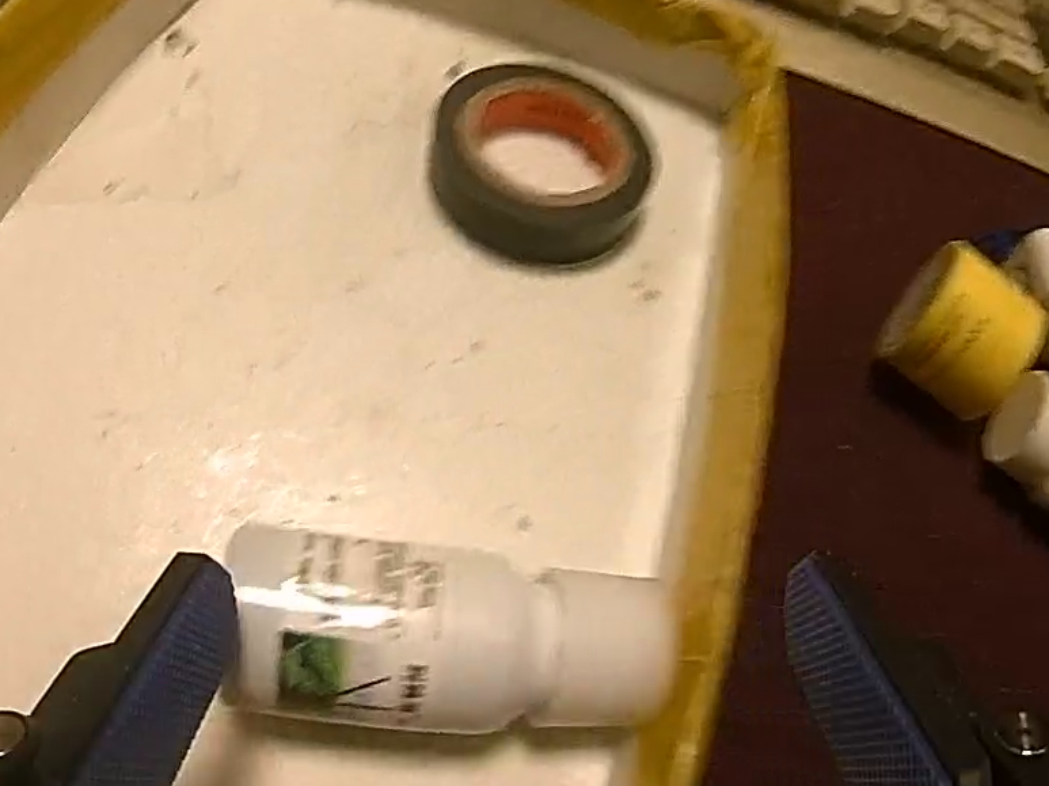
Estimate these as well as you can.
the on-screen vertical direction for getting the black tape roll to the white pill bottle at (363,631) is down
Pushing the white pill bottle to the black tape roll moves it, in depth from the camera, farther
